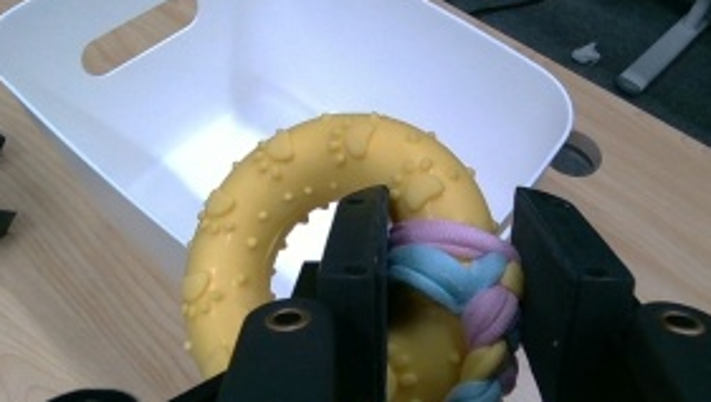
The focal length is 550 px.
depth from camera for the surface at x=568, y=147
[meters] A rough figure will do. 0.45 m
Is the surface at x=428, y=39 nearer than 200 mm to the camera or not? No
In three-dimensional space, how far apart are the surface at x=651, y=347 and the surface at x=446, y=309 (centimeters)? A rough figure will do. 3 cm
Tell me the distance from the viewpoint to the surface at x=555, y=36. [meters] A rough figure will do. 1.45 m
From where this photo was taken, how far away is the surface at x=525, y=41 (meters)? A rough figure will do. 1.44 m
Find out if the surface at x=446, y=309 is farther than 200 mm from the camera No
